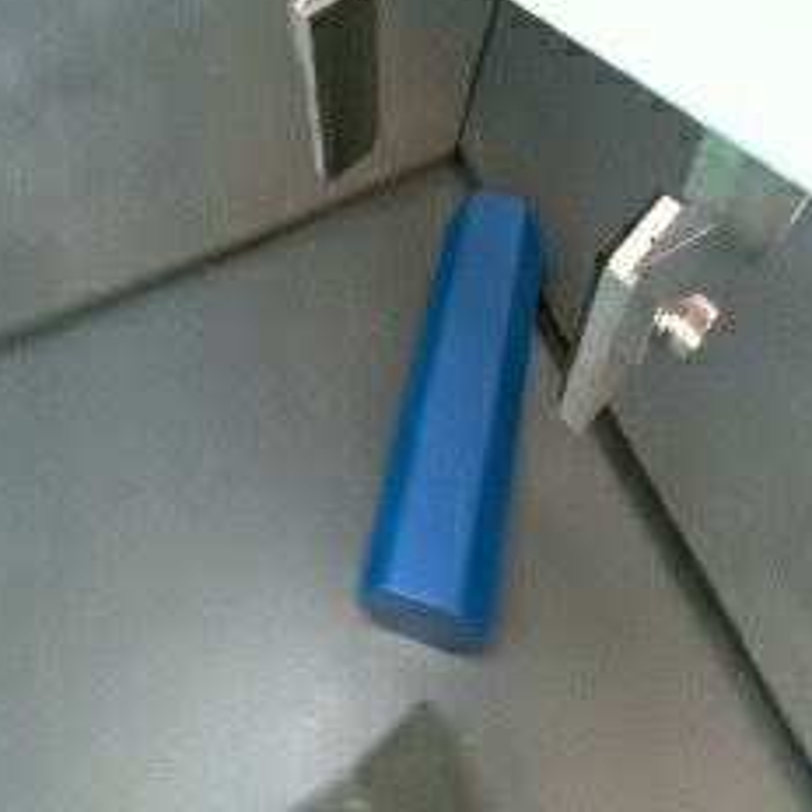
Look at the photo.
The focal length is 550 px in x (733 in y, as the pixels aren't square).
The width of the blue bar is 4.5 cm.
Looking through the camera, the blue bar is about 18.7 cm away.
